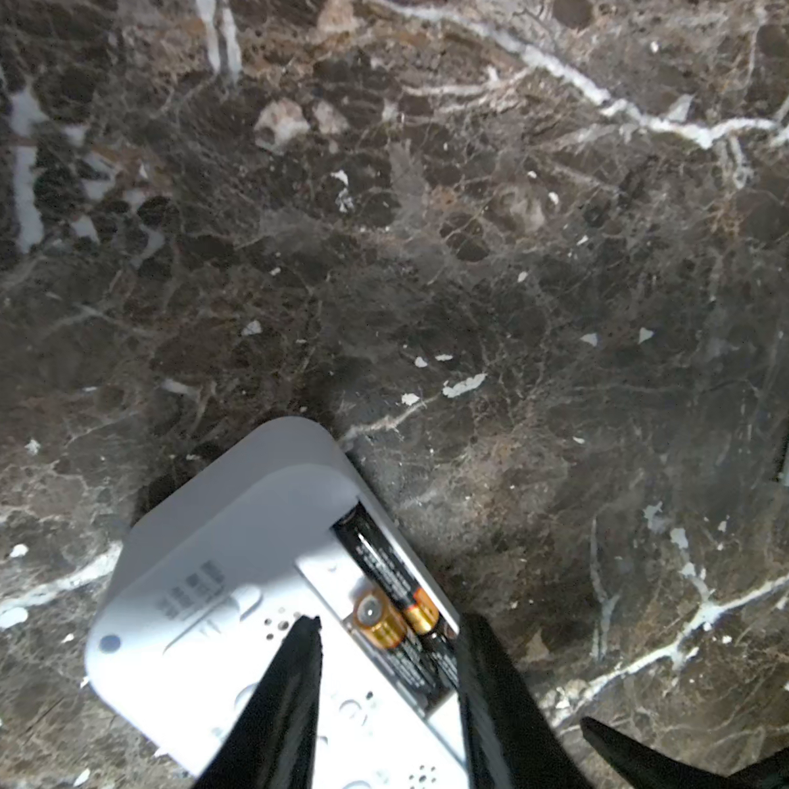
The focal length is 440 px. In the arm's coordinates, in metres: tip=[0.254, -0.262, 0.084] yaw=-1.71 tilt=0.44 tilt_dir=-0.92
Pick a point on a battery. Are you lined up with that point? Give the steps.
Battery: pixel (361, 535)
Where the gripper would land: (356, 576)
Error right in the picture ~ 0.002 m
Error up in the picture ~ 0.010 m
Picture right, in the arm's axes = (cos(yaw), sin(yaw)) = (cos(-1.71), sin(-1.71)) = (-0.139, -0.990)
Picture up, in the arm's axes = (-sin(yaw), cos(yaw)) = (0.990, -0.139)
Move = error right * picture right + error up * picture up = 0.002 * (-0.139, -0.990) + 0.010 * (0.990, -0.139) = (0.010, -0.003) m
New position = tip + move = (0.254, -0.262) + (0.010, -0.003) = (0.264, -0.265) m
Length of the move = sqrt(0.010**2 + (-0.003)**2) = 0.010 m
Lined up (within 0.02 m)? 0.010 < 0.02, so yes
